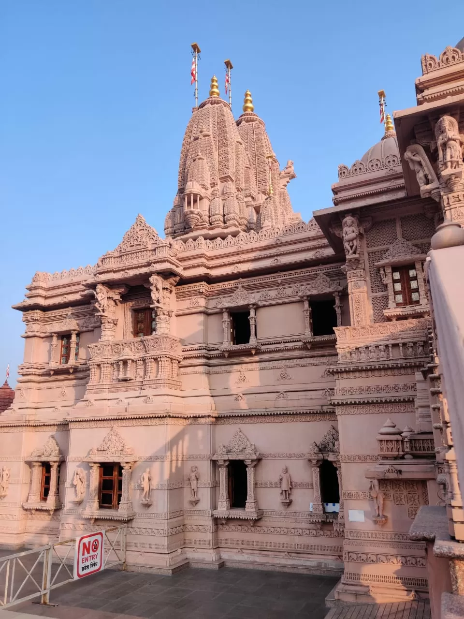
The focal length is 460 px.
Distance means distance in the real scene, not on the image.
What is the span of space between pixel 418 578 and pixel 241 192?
18.5m

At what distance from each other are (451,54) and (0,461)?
18355 mm

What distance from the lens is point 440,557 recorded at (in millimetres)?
3676

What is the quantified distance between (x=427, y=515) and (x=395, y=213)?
9.23 m

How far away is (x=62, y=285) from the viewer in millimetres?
18141

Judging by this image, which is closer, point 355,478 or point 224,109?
point 355,478

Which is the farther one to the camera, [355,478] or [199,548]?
[199,548]

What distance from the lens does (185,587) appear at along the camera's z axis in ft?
37.3

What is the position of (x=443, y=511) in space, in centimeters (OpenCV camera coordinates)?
(232, 222, 509)

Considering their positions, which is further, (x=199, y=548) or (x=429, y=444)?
(x=199, y=548)

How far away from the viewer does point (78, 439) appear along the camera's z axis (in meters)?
14.8

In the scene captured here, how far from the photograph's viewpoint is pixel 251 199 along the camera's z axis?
2355 cm

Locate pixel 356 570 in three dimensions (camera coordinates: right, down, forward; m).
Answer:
(2.55, 5.32, 9.45)

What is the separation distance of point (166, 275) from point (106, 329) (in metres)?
2.83

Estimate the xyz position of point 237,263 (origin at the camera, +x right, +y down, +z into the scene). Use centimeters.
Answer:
(17, -156, 1566)

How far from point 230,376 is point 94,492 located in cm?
534

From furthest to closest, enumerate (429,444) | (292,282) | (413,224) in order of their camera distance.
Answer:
(292,282) > (413,224) > (429,444)

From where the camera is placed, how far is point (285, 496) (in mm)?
12852

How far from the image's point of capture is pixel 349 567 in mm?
9555

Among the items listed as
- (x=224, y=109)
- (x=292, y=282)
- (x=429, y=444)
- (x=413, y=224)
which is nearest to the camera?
(x=429, y=444)

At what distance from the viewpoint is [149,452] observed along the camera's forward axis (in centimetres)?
1355

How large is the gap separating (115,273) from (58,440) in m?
6.23

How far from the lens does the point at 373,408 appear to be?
34.1ft
